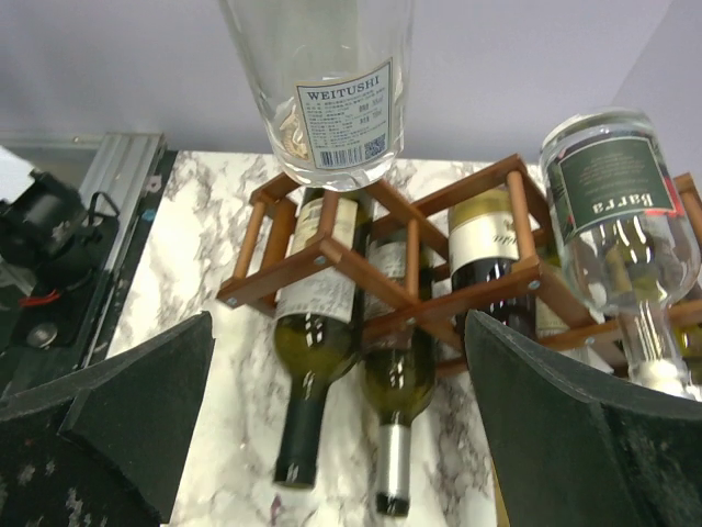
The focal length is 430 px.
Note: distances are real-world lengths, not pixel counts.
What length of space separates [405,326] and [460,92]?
46.0 cm

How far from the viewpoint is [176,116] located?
699 millimetres

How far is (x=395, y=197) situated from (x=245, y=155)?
0.393m

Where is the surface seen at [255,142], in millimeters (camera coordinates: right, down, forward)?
(-170, -213, 735)

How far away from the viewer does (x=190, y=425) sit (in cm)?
12.9

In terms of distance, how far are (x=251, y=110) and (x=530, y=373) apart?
686mm

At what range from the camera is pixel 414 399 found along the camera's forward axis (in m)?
0.387

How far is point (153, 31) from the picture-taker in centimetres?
58.5

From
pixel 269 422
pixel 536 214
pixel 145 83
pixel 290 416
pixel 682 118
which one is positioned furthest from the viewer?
pixel 145 83

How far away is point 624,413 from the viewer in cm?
6.1

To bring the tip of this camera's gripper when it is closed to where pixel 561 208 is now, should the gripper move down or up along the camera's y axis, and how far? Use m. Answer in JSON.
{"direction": "up", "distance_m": 0.067}

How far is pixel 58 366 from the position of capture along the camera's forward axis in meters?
0.480

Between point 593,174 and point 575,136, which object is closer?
point 593,174

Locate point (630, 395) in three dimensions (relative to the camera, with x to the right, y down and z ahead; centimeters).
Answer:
(4.8, 2.3, 7.4)

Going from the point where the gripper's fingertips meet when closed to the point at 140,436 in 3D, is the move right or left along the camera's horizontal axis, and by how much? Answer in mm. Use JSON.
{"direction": "left", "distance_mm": 44}

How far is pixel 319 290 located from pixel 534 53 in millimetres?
530

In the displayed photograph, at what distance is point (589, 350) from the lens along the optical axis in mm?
403

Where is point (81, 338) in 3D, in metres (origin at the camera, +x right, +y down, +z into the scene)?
(-0.322, 0.085, 0.502)

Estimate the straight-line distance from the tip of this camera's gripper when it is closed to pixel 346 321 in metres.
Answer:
0.187

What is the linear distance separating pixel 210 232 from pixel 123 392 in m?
0.544

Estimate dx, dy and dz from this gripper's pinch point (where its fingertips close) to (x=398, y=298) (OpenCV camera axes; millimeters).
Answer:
(42, 6, 207)

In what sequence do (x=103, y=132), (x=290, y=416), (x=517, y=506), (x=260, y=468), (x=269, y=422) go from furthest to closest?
1. (x=103, y=132)
2. (x=269, y=422)
3. (x=260, y=468)
4. (x=290, y=416)
5. (x=517, y=506)

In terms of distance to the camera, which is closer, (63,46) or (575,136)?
(575,136)

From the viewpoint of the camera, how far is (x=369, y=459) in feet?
1.455

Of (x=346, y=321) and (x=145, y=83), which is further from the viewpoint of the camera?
(x=145, y=83)

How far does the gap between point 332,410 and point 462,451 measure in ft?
0.474

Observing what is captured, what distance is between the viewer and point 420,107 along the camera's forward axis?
27.27 inches
